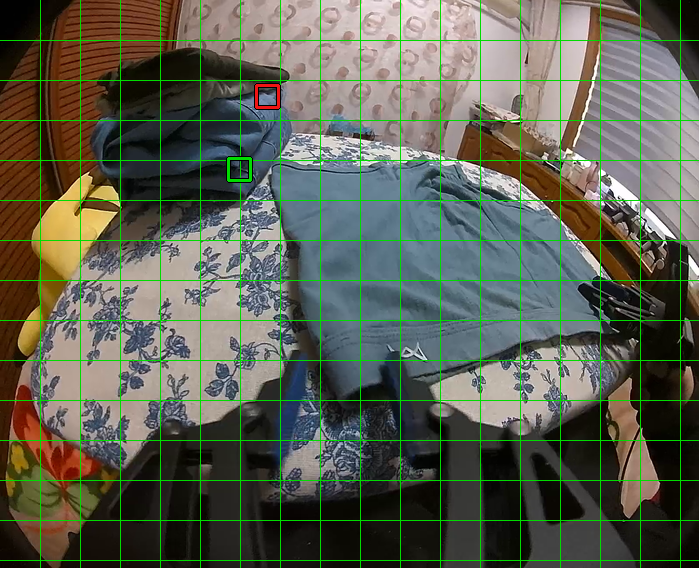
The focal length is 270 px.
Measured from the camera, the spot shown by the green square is 20.7 cm away.
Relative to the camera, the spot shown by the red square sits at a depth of 23.1 cm.
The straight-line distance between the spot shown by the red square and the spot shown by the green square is 11.0 cm.
